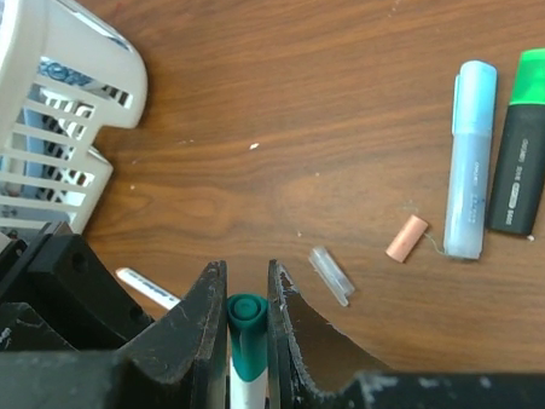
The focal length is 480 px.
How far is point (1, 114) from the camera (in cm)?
36.0
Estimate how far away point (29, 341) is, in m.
0.148
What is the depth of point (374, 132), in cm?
33.5
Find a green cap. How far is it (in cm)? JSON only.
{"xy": [544, 67], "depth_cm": 26.1}
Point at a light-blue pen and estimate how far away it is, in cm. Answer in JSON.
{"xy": [471, 124], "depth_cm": 27.8}
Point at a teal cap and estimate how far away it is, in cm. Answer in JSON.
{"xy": [248, 309], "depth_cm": 13.4}
